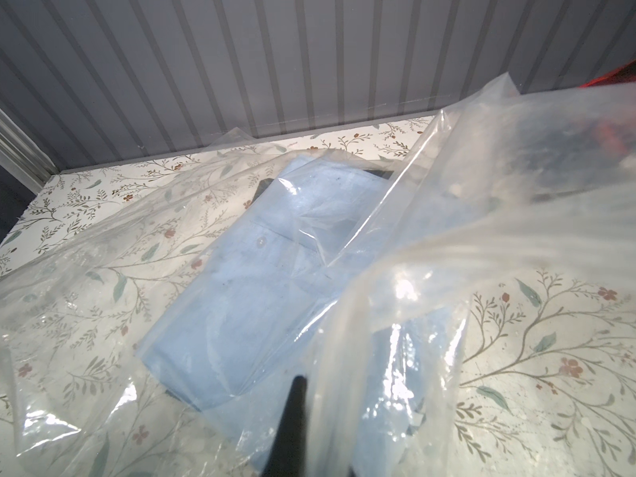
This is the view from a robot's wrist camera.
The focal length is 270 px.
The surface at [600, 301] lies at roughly 0.27 m from the camera.
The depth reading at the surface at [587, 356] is 0.24 m.
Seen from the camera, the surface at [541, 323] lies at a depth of 0.26 m.
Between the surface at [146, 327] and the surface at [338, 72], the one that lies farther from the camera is the surface at [338, 72].
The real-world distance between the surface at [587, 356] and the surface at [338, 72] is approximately 0.45 m.
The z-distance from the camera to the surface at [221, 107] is 0.45 m.
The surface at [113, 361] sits 0.27 m from the camera.
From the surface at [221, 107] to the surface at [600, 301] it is 0.55 m.
